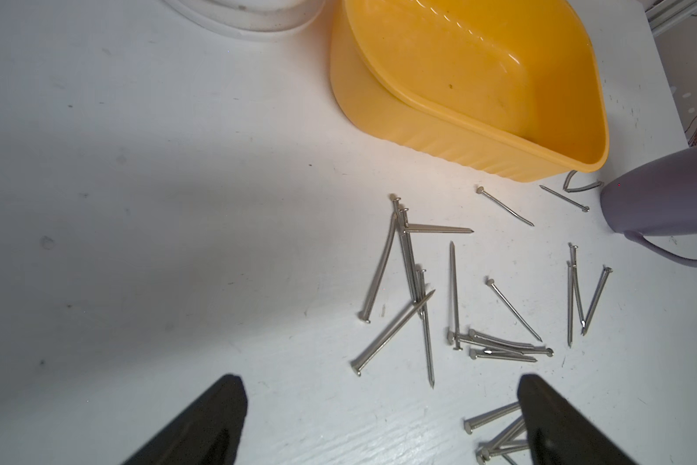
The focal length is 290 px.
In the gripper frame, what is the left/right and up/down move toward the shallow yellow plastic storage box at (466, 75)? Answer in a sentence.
It's 7.8 centimetres to the right and 7.7 centimetres up.
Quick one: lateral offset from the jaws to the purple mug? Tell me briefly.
Something like 28.7 centimetres to the right.
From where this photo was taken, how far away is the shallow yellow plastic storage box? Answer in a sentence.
I'd say 28.0 centimetres.
